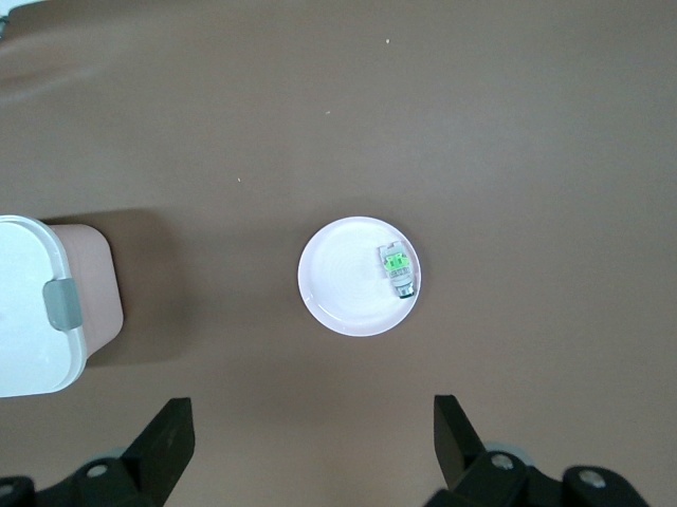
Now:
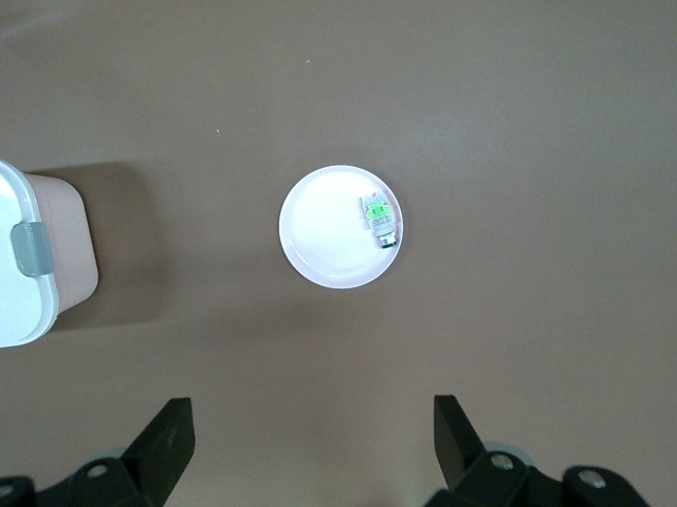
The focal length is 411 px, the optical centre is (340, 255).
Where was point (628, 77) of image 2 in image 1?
[655, 130]
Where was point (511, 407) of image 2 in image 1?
[527, 455]
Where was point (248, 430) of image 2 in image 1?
[265, 468]
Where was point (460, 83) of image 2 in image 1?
[481, 136]
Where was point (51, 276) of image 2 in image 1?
[79, 328]
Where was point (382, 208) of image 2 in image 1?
[400, 260]
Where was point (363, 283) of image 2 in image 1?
[381, 331]
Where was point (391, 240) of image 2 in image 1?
[409, 290]
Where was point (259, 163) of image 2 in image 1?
[279, 211]
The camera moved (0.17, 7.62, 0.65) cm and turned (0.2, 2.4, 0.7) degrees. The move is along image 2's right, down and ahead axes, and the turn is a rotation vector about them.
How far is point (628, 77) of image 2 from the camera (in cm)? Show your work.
Match in image 1: (655, 130)
Lens distortion: small
Without the rotation = (655, 130) rotated by (-0.2, -2.4, -0.7) degrees = (627, 132)
Parallax in y = 132 - 77 = 55 px
Pixels from centre = 132 - 255 = -123 px
Depth = (focal length * move down - pixels from centre * move ahead) / parallax = (411 * 7.62 - (-123) * 0.65) / 55 = (3131.82 - (-79.95)) / 55 = 3211.77 / 55 = 58.4 cm
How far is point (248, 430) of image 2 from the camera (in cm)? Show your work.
Match in image 1: (265, 468)
Lens distortion: small
Without the rotation = (265, 468) rotated by (-0.2, -2.4, -0.7) degrees = (250, 473)
Parallax in y = 473 - 430 = 43 px
Pixels from centre = 473 - 255 = 218 px
Depth = (focal length * move down - pixels from centre * move ahead) / parallax = (411 * 7.62 - 218 * 0.65) / 43 = (3131.82 - 141.7) / 43 = 2990.12 / 43 = 69.5 cm
